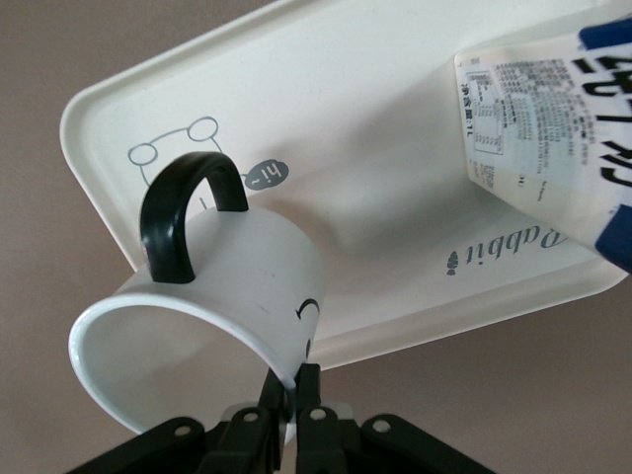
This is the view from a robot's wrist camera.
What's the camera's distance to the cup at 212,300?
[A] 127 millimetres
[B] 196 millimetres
A

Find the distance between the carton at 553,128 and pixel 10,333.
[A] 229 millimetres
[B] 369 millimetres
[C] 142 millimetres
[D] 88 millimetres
B

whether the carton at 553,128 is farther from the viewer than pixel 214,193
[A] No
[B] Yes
A

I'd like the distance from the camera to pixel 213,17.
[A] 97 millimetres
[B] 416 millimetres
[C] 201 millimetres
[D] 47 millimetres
C

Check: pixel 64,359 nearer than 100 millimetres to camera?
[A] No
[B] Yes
A

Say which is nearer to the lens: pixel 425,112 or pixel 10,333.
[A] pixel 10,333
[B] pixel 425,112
B

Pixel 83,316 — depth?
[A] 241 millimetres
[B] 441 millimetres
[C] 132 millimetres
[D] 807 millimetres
C

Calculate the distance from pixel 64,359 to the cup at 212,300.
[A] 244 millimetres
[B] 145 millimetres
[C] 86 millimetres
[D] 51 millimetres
A

